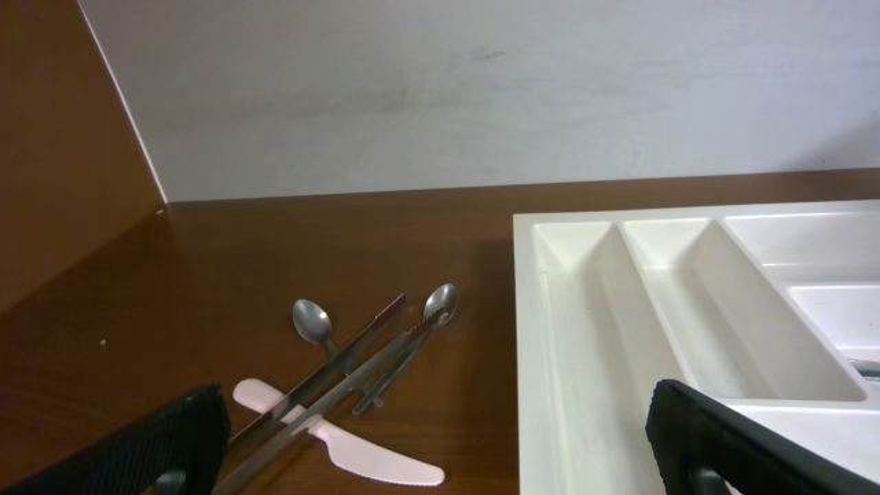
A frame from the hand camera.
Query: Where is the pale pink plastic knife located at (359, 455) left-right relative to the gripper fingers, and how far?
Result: I'd say 5.0 centimetres to the left.
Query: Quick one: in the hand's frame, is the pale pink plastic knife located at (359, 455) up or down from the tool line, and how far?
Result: It's 16.2 centimetres down.
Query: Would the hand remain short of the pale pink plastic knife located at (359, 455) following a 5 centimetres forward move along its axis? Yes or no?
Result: Yes
